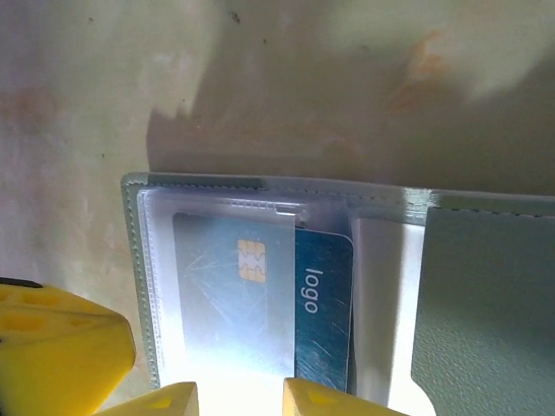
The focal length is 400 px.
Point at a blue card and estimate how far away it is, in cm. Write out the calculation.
Position in the image: (324, 305)
Endpoints: (295, 309), (350, 310)
Span in pixels = sqrt((350 - 295)^2 + (310 - 309)^2) = 55 px
Actual span ≈ 1.4 cm
Depth = focal length * actual span / span in pixels = 400 * 1.4 / 55 = 10.2 cm
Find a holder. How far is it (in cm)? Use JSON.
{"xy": [484, 305], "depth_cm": 7.4}
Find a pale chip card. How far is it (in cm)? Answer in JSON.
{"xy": [230, 294], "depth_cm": 11.5}
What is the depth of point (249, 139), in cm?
10.9
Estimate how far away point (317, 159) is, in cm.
9.8
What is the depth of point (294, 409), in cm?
7.6
